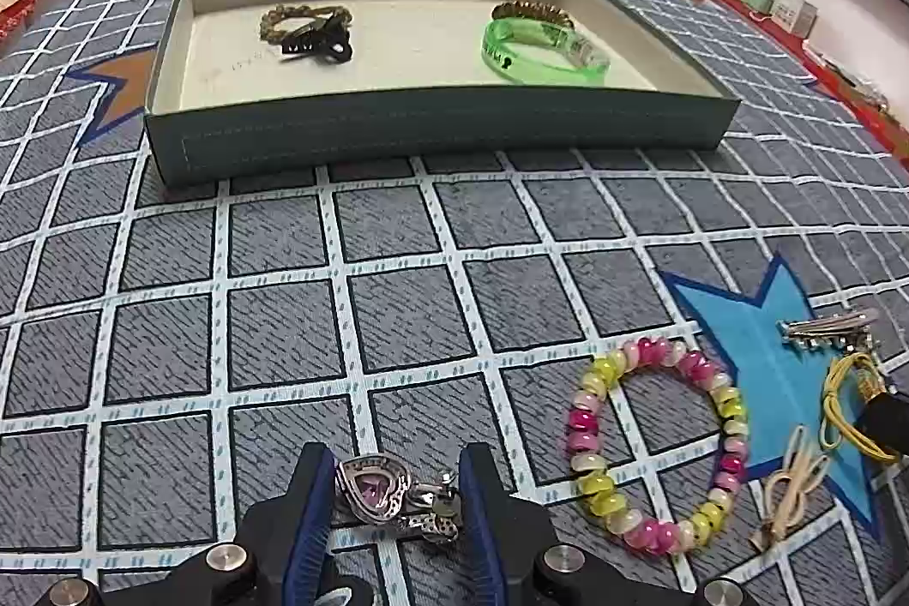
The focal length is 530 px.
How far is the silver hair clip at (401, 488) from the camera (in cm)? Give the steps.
True span: about 1.6 cm
Endpoints: (390, 526), (408, 465)
Span in pixels = sqrt((408 - 390)^2 + (526 - 465)^2) = 64 px
Distance from the camera = focal length * true span / span in pixels = 530 * 1.6 / 64 = 13.2 cm
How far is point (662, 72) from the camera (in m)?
0.280
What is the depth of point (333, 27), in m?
0.253
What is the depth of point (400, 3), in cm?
32.4
